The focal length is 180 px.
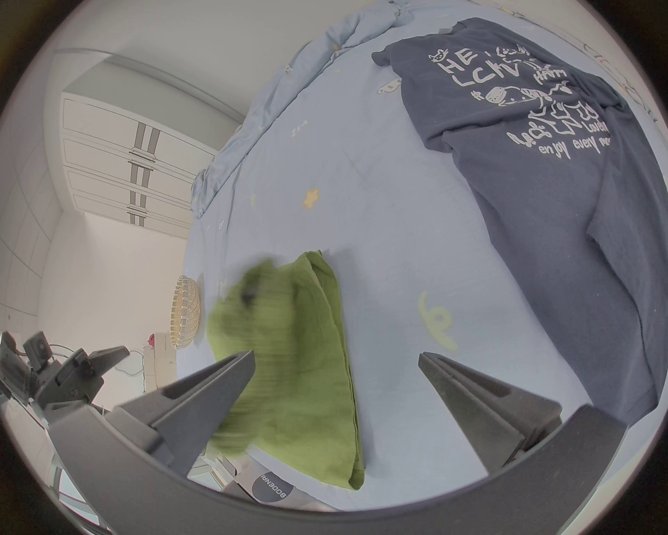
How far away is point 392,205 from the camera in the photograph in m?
0.18

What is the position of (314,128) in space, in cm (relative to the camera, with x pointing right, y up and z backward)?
(-4.0, 28.1, -30.9)

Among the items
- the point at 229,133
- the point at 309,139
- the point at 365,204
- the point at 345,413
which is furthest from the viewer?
the point at 229,133

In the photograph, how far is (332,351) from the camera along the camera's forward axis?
172mm

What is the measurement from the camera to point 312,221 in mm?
247

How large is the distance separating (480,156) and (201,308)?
734mm

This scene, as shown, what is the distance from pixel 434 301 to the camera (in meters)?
0.14

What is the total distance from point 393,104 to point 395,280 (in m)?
0.26

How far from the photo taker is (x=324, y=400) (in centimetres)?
16.2

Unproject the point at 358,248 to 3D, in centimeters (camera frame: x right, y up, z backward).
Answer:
(2.6, 2.0, -19.1)

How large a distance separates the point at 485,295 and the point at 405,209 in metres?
0.10

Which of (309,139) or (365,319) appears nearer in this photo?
(365,319)

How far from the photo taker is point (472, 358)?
0.11 metres

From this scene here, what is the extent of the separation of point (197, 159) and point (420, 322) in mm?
1650

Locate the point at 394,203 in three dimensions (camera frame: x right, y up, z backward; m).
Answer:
(0.062, 0.066, -0.175)

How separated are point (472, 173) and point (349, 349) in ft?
0.65

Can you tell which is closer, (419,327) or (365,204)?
(419,327)

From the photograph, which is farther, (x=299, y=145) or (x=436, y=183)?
(x=299, y=145)

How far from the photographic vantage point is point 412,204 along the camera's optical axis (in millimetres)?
163

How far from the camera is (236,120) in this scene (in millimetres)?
1187

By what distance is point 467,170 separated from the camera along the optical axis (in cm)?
12.0

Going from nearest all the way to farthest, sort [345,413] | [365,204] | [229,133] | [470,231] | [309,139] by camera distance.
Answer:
[470,231] → [345,413] → [365,204] → [309,139] → [229,133]

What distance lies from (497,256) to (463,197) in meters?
0.06
